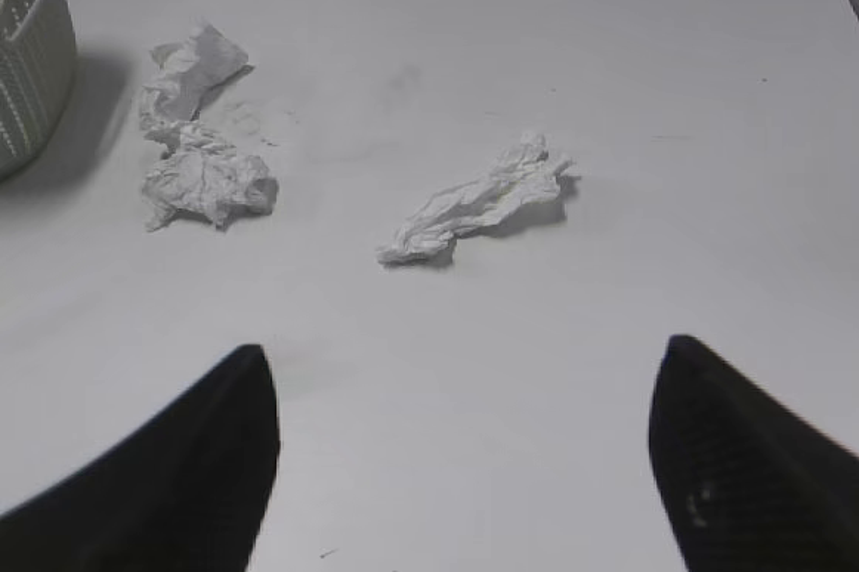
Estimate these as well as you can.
Question: How far is it from the fingertips to the basket at (37, 37)?
Answer: The straight-line distance between the gripper tips and the basket at (37, 37) is 39.6 cm.

